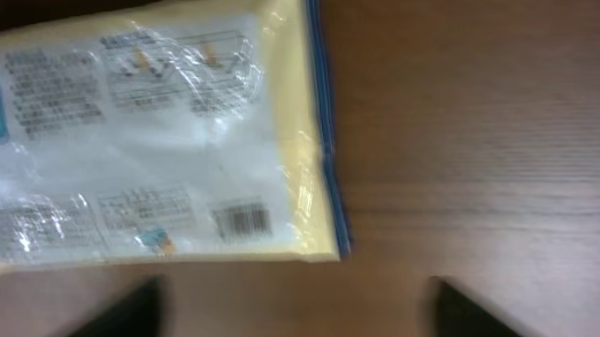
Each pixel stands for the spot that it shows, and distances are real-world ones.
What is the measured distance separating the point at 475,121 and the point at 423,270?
3.41 inches

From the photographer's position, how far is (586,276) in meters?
0.19

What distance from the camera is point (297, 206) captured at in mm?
171

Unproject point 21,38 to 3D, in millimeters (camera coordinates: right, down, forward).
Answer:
(-119, -56, 155)

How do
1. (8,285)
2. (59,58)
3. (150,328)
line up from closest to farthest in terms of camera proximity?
(150,328), (59,58), (8,285)

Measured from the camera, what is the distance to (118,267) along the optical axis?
236mm

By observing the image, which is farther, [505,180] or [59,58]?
[505,180]

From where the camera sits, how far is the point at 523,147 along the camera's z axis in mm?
171

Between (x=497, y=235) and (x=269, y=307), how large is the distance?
136 mm

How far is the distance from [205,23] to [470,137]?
12.7 centimetres

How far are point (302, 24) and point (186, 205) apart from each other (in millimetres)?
94

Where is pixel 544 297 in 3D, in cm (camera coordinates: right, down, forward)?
(13.2, 6.9, 20.3)

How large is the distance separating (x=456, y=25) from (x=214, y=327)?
0.733 feet

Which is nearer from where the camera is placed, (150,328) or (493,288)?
(150,328)

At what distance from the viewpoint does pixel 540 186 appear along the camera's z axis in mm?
178

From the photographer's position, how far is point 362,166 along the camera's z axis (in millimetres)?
186

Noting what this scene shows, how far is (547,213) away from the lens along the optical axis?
0.600ft

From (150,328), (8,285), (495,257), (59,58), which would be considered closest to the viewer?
(150,328)

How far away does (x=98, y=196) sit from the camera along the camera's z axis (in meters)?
0.17

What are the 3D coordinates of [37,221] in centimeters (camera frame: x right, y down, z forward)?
(-13.0, 2.6, 18.2)

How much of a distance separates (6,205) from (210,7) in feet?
0.46

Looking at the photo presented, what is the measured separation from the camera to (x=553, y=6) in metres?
0.15
